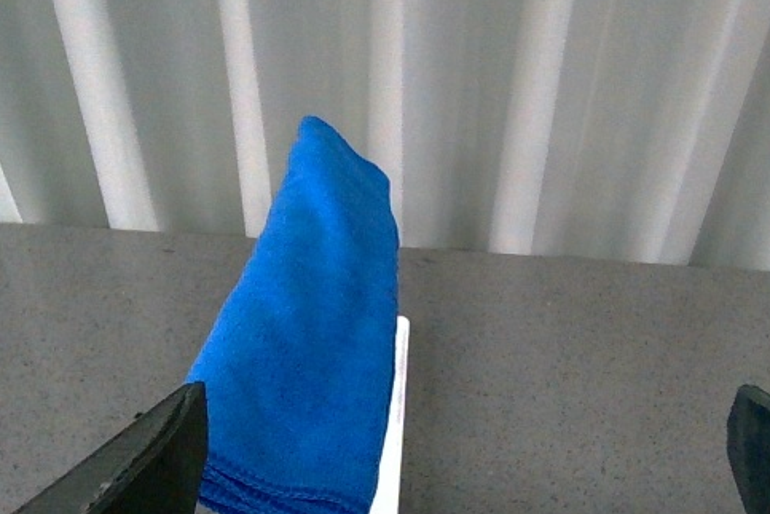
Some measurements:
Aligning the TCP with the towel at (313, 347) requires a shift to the left.
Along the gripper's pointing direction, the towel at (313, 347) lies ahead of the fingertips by 17.2cm.
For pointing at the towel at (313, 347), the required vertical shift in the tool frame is down.
